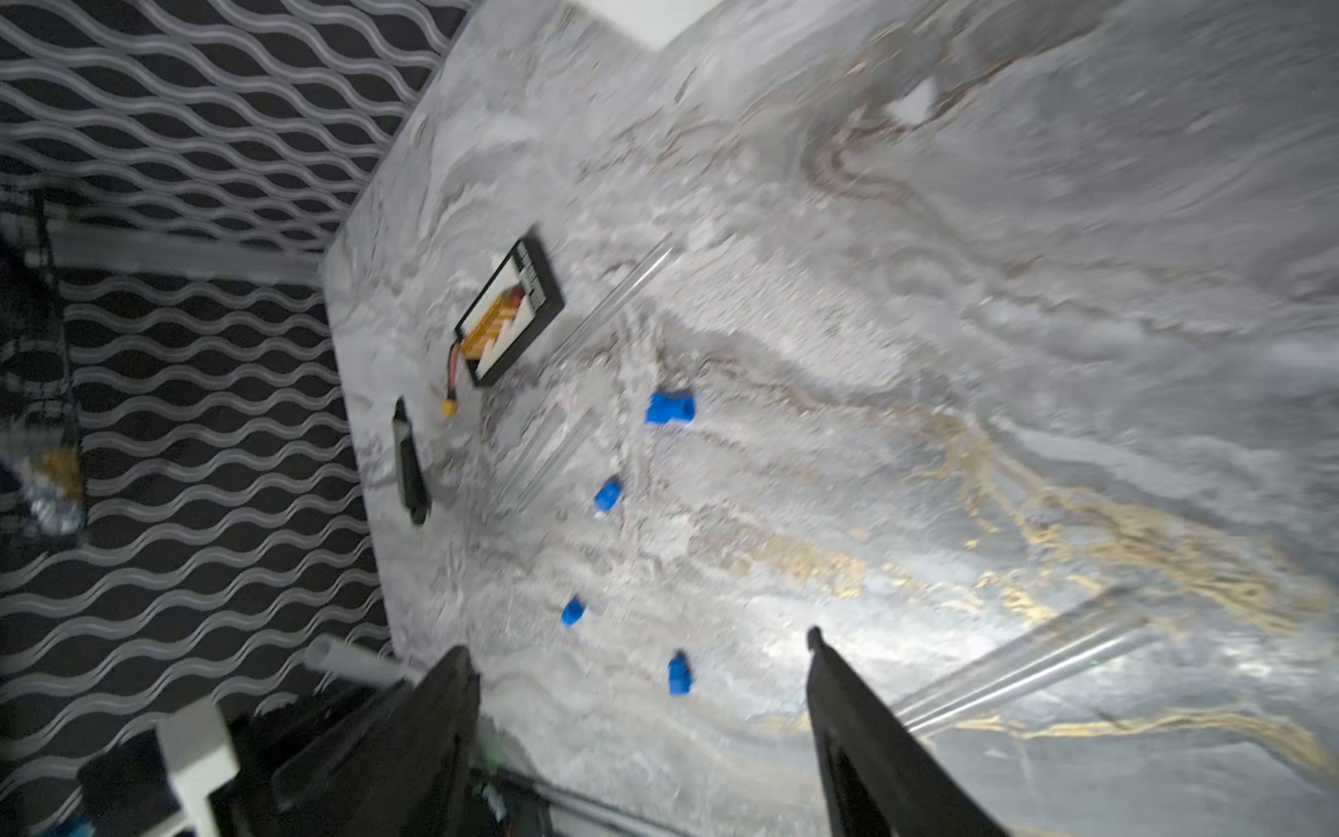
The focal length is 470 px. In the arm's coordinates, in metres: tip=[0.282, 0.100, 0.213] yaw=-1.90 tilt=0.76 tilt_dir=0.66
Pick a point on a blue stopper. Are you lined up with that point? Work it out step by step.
Blue stopper: pixel (667, 408)
Going straight down, the gripper lands at: (885, 487)
Error right in the image: about -0.144 m
Error up in the image: about 0.033 m
Image right, in the arm's axes = (cos(yaw), sin(yaw)) = (cos(-1.90), sin(-1.90)) = (-0.323, -0.946)
Image up, in the arm's axes = (-sin(yaw), cos(yaw)) = (0.946, -0.323)
Move = error right * image right + error up * image up = -0.144 * (-0.323, -0.946) + 0.033 * (0.946, -0.323) = (0.078, 0.126) m
Goal = tip + move = (0.282, 0.100) + (0.078, 0.126) = (0.360, 0.226) m
Distance to move = sqrt(0.078^2 + 0.126^2) = 0.148 m
Lined up (within 0.02 m)? 0.148 >= 0.02, so no
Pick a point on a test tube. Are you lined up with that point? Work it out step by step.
Test tube: pixel (662, 254)
Going straight down, the gripper lands at: (885, 487)
Error right in the image: about -0.150 m
Error up in the image: about 0.137 m
Image right, in the arm's axes = (cos(yaw), sin(yaw)) = (cos(-1.90), sin(-1.90)) = (-0.323, -0.946)
Image up, in the arm's axes = (-sin(yaw), cos(yaw)) = (0.946, -0.323)
Move = error right * image right + error up * image up = -0.150 * (-0.323, -0.946) + 0.137 * (0.946, -0.323) = (0.178, 0.098) m
Goal = tip + move = (0.282, 0.100) + (0.178, 0.098) = (0.460, 0.198) m
Distance to move = sqrt(0.178^2 + 0.098^2) = 0.203 m
Lined up (within 0.02 m)? 0.203 >= 0.02, so no
